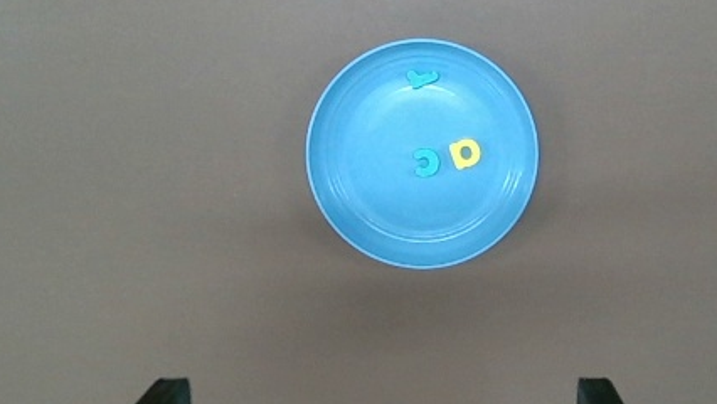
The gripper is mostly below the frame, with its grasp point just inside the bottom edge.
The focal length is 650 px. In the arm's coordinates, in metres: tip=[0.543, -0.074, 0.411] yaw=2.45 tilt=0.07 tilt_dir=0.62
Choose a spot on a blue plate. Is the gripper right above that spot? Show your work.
Blue plate: at (419, 138)
Going straight down, the gripper lands at: (425, 142)
Error right in the picture ~ -0.005 m
Error up in the picture ~ 0.003 m
Picture right, in the arm's axes = (cos(yaw), sin(yaw)) = (cos(2.45), sin(2.45)) = (-0.770, 0.638)
Picture up, in the arm's axes = (-sin(yaw), cos(yaw)) = (-0.638, -0.770)
Move = error right * picture right + error up * picture up = -0.005 * (-0.770, 0.638) + 0.003 * (-0.638, -0.770) = (0.002, -0.005) m
Goal = tip + move = (0.543, -0.074) + (0.002, -0.005) = (0.545, -0.079) m
Distance to move = sqrt(0.002**2 + (-0.005)**2) = 0.005 m
Lined up (within 0.02 m)? 0.005 < 0.02, so yes
